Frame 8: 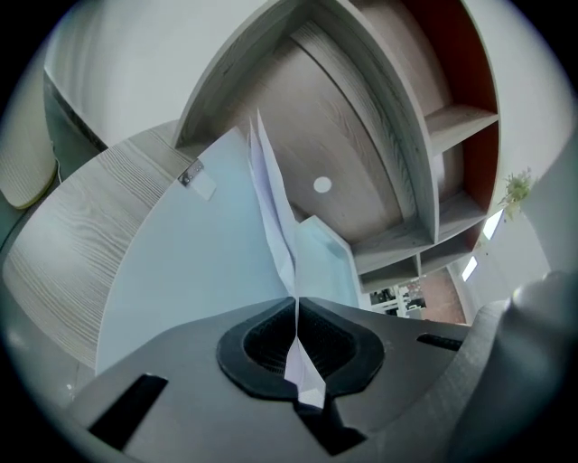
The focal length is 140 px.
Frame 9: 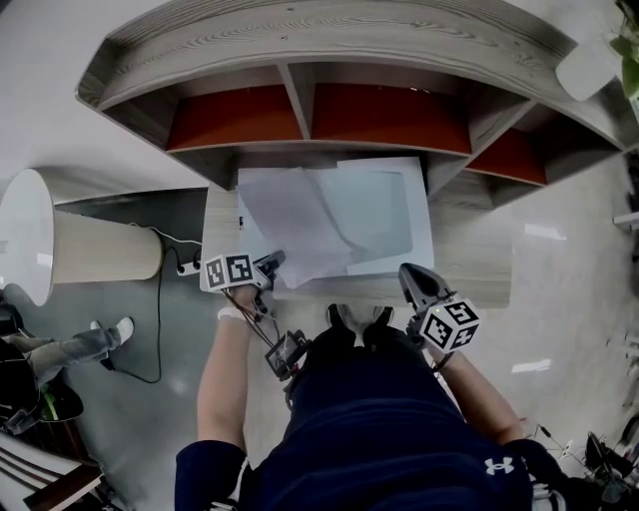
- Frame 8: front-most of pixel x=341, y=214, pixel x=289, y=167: pixel x=289, y=167
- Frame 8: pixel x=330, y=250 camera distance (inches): 18.2
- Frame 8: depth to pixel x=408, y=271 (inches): 19.9
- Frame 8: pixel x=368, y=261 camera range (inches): 17.7
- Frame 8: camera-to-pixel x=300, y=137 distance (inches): 10.8
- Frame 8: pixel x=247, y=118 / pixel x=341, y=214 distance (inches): 14.7
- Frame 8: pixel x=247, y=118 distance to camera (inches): 9.6
